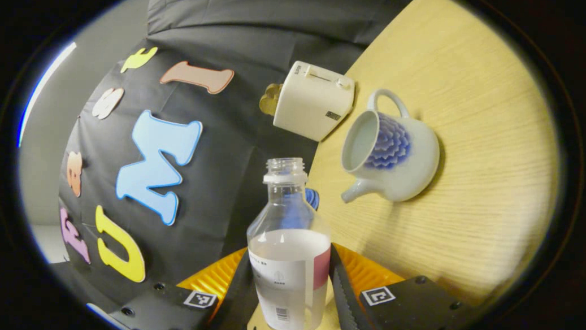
pixel (199,154) camera distance ... 21.0 in
measured distance pixel (341,78) to pixel (199,154) ... 19.3 in
pixel (187,261) observed depth ... 18.1 in
pixel (239,247) z-depth ... 19.8 in
